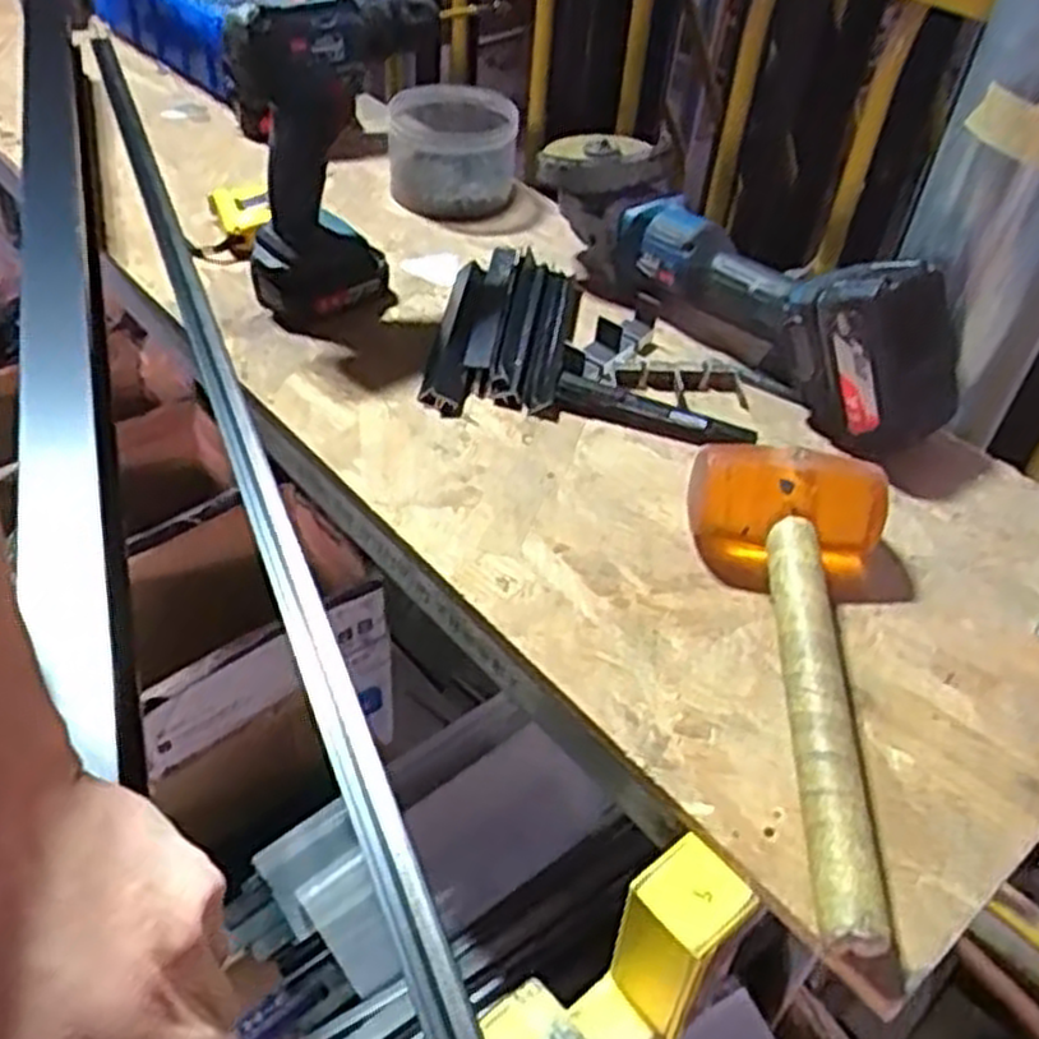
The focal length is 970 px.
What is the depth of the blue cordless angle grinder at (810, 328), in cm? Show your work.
Opposite edges: (557, 139), (952, 419)
Real size ~ 35.4 cm
Apparent size = sqrt((952 - 557)**2 + (419 - 139)**2) = 484 px
Depth = focal length * real size / apparent size = 970 * 35.4 / 484 = 70.9 cm
